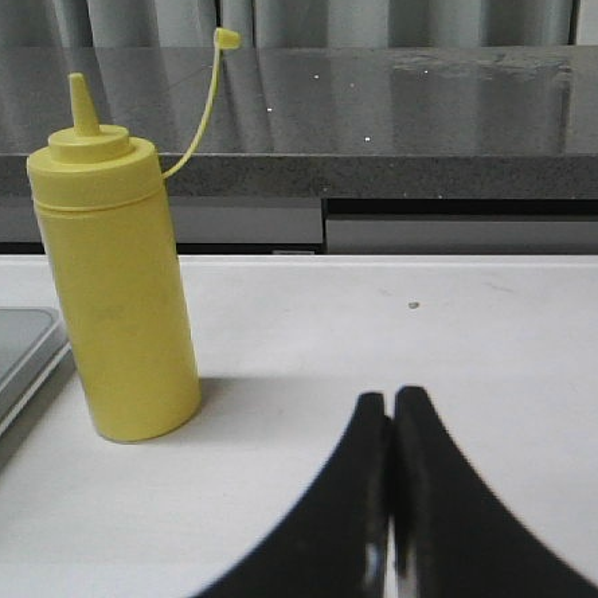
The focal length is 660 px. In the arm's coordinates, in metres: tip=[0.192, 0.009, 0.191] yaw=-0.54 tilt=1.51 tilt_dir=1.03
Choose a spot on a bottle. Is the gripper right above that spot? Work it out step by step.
Bottle: pixel (117, 296)
Where the gripper would land: below the image
Error right in the image: about -0.147 m
Error up in the image: about 0.204 m
Image right, in the arm's axes = (cos(yaw), sin(yaw)) = (cos(-0.54), sin(-0.54)) = (0.858, -0.514)
Image up, in the arm's axes = (-sin(yaw), cos(yaw)) = (0.514, 0.858)
Move = error right * image right + error up * image up = -0.147 * (0.858, -0.514) + 0.204 * (0.514, 0.858) = (-0.021, 0.251) m
Target = tip + move = (0.192, 0.009) + (-0.021, 0.251) = (0.171, 0.260) m
Length of the move = sqrt((-0.021)^2 + 0.251^2) = 0.252 m
Lined up (within 0.02 m)? 0.252 >= 0.02, so no
